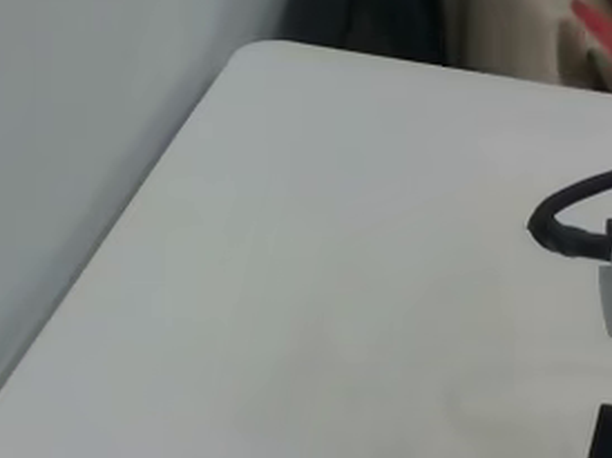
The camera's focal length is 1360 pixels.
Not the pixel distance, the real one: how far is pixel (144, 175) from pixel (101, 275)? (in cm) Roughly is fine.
roughly 11 cm
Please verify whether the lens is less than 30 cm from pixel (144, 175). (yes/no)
no
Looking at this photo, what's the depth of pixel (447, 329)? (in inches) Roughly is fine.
roughly 24 in
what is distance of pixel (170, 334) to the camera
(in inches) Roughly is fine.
roughly 23 in
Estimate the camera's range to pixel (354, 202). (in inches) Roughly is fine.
roughly 27 in
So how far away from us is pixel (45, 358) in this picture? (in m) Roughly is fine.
roughly 0.57 m
